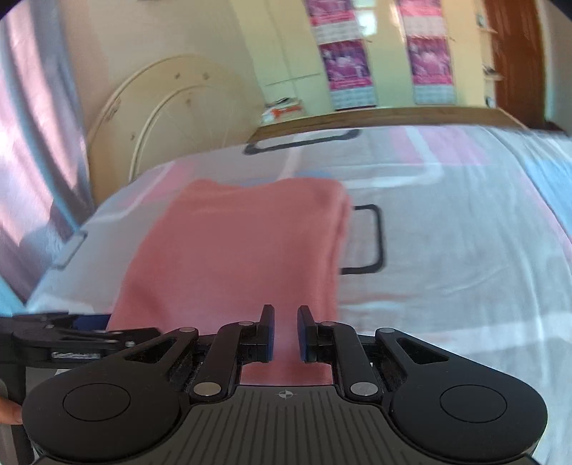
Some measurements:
- Give the depth of point (209,88) relative to the camera. I need it in metres. A rough figure will do.
- 1.31 meters.
- Give the depth of point (69,306) relative to the camera. I need it in metres. A rough figure will do.
- 0.33 meters.
- Give the depth of point (445,276) relative to the camera. I need it in metres. A rough figure will do.
- 0.21 meters.
- Give the depth of point (166,181) relative to the camera. I need it in metres. A rough figure will do.
- 0.54 meters.
